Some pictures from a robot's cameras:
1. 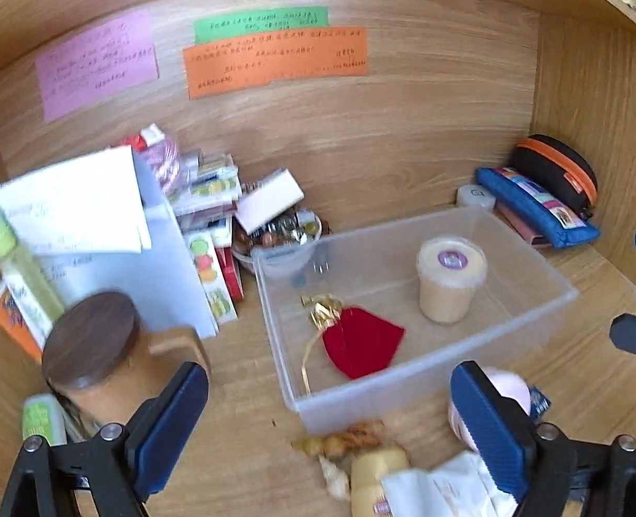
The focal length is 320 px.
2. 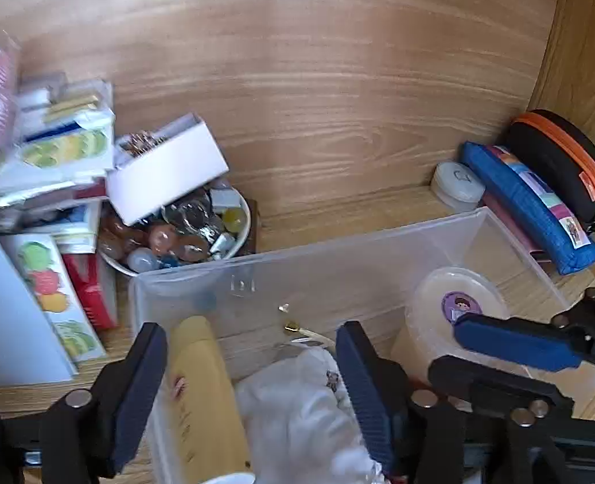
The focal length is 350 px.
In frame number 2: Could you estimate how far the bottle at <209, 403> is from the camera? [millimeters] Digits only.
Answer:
147
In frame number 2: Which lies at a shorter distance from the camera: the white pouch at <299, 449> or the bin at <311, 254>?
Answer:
white pouch
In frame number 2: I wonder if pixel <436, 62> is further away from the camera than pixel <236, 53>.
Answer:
yes
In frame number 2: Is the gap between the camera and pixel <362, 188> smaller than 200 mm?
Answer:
no
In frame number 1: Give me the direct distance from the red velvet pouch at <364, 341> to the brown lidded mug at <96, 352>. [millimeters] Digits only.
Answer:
216
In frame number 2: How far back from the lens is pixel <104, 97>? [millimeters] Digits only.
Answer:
169
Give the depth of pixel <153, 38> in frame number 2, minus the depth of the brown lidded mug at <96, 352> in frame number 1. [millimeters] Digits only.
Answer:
31
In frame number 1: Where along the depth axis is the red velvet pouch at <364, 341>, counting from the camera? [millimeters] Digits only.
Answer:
275
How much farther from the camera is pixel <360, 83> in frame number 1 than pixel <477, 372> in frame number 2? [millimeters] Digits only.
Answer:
235
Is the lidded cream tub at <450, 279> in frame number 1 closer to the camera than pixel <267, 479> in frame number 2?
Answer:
no
